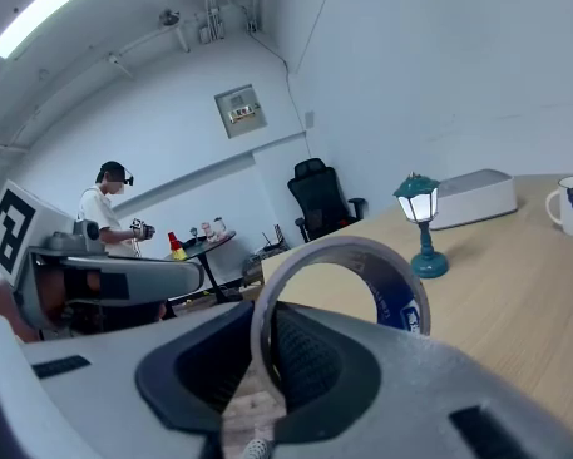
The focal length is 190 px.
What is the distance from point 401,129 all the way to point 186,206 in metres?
2.143

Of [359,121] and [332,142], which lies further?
[332,142]

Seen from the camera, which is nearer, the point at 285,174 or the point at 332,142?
the point at 332,142

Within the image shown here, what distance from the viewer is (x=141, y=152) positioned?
65.91 inches

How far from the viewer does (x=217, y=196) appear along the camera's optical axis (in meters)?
2.024

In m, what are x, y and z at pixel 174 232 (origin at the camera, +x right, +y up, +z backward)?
(-1.320, -0.061, -2.003)

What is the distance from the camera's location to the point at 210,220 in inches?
80.87

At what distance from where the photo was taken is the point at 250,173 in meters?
2.046

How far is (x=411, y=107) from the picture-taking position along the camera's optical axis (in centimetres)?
78.3

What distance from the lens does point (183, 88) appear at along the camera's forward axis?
5.316ft

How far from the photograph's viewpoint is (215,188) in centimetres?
200.5

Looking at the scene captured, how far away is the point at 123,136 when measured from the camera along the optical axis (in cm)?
157.9

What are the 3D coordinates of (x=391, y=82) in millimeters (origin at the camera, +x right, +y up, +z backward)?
(609, 779, -797)

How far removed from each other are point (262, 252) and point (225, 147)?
1.235 m

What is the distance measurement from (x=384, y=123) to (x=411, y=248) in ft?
3.194

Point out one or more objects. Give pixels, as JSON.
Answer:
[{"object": "person", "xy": [105, 208]}]

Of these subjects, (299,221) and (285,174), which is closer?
(299,221)

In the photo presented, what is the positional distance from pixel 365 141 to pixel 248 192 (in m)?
1.325
